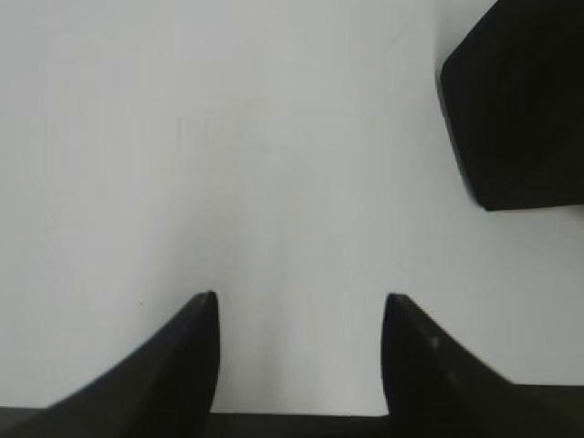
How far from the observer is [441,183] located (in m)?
0.414

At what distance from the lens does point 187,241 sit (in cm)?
39.0

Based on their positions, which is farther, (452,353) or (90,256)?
(90,256)

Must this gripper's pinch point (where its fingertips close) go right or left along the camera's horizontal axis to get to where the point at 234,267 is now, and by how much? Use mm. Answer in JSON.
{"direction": "left", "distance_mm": 54}

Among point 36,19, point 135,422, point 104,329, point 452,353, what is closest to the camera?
point 135,422

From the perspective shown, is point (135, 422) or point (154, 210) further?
point (154, 210)

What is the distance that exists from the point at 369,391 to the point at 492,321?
11.5 cm

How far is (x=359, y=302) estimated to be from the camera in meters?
0.370

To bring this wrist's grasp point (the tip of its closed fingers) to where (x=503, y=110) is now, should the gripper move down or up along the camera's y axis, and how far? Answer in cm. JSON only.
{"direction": "up", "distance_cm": 10.5}

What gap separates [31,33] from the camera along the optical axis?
47.0 cm

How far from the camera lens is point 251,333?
35.9 cm

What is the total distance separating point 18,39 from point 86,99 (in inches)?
4.21

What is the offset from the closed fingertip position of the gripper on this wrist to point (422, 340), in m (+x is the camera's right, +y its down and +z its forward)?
(0.024, -0.005, -0.028)

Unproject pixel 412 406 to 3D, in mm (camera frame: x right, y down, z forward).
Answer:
(25, 42, 94)

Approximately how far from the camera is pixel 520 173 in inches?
13.60

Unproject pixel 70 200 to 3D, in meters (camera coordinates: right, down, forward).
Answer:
(-0.200, -0.005, 0.403)

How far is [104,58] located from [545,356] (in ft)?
1.601

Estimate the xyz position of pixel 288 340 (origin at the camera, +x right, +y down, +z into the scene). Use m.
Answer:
(-0.005, 0.107, 0.356)

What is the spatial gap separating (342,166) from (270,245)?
0.335 ft

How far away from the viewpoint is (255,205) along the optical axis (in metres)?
0.404

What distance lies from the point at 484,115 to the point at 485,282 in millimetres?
139

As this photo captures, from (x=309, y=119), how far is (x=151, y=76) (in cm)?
16.8

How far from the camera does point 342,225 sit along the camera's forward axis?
397 millimetres

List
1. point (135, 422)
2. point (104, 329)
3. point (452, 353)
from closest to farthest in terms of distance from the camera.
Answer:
point (135, 422)
point (452, 353)
point (104, 329)

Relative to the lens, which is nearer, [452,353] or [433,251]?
[452,353]

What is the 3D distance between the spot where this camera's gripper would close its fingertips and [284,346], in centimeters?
24.7

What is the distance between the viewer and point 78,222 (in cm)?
39.5
